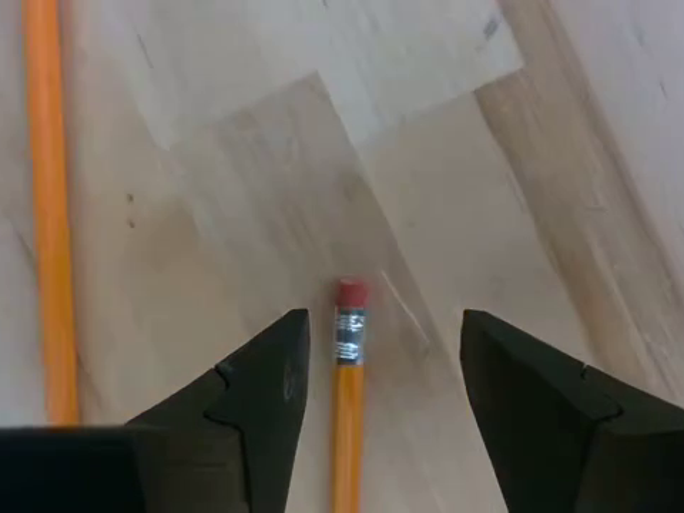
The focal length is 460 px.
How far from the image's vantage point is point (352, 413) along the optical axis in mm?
116

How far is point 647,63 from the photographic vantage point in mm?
102

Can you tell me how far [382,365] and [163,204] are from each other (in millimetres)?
68

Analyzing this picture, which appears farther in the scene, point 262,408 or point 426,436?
point 426,436

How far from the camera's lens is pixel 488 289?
0.112 metres

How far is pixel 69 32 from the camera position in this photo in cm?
11.3

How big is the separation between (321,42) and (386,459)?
10.5 cm

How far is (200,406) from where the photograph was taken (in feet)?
0.206

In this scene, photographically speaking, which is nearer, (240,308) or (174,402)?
(174,402)

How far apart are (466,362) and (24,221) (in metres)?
0.116

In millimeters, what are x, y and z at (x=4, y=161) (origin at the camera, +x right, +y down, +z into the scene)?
(-86, -24, 119)

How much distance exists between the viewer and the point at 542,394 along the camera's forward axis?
0.235 feet

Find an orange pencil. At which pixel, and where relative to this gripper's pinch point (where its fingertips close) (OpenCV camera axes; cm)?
(349, 399), offset (-1.0, 1.8, 0.6)

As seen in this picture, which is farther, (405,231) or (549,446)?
(405,231)

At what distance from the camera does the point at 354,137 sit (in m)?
0.110

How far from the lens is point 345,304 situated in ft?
0.372

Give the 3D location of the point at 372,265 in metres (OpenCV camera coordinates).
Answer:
(0.008, 0.002, 0.114)

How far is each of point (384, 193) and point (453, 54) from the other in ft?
0.116
